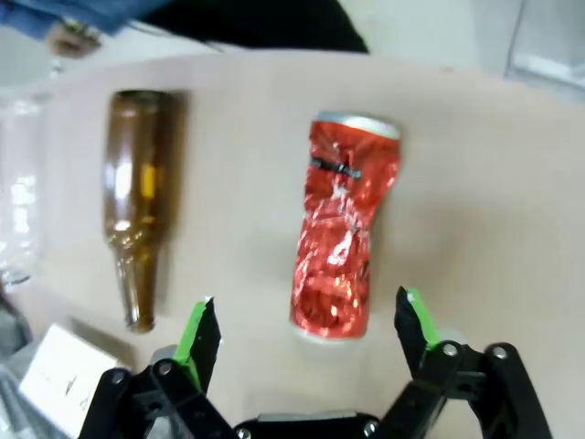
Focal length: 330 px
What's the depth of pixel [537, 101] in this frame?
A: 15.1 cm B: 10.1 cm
A

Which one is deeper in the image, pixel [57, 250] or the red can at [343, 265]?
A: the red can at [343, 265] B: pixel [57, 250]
B

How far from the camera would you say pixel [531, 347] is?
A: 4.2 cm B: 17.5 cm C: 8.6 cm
B

